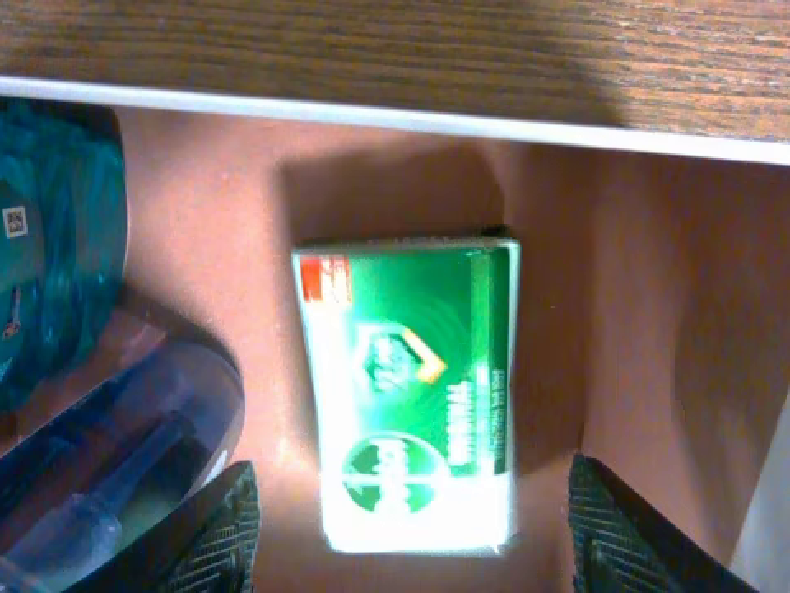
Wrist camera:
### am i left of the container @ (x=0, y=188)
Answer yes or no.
no

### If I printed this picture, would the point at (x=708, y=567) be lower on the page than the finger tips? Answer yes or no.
yes

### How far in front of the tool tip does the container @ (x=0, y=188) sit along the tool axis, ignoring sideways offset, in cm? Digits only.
4.1

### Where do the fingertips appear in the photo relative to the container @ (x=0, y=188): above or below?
below

